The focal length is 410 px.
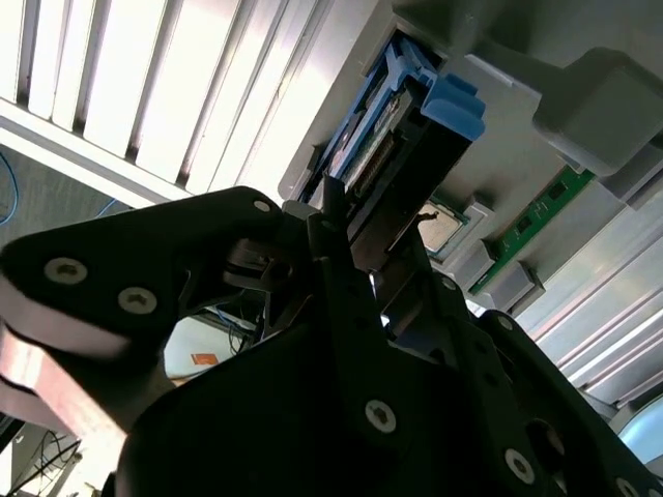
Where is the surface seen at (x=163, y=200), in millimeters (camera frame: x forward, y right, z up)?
(316, -129, 36)

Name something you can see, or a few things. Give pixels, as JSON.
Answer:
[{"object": "disk", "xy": [414, 125]}]

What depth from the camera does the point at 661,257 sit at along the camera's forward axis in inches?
11.68

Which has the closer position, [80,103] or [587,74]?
[587,74]

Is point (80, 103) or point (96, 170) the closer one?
point (80, 103)

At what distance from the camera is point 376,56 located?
208mm

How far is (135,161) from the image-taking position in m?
0.303

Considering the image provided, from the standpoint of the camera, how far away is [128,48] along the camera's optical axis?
0.258 meters

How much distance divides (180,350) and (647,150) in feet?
4.647

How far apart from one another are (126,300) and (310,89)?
0.222 metres

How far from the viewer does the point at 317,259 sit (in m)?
0.098

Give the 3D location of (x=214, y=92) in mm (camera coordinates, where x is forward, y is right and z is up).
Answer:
(268, -76, 101)

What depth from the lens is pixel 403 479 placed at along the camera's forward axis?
2.45 inches

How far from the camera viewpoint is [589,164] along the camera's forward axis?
0.127 m

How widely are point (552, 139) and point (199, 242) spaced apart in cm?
10.9

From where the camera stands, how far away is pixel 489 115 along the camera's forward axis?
0.823ft

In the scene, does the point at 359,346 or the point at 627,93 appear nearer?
the point at 359,346

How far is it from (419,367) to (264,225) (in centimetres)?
5.1
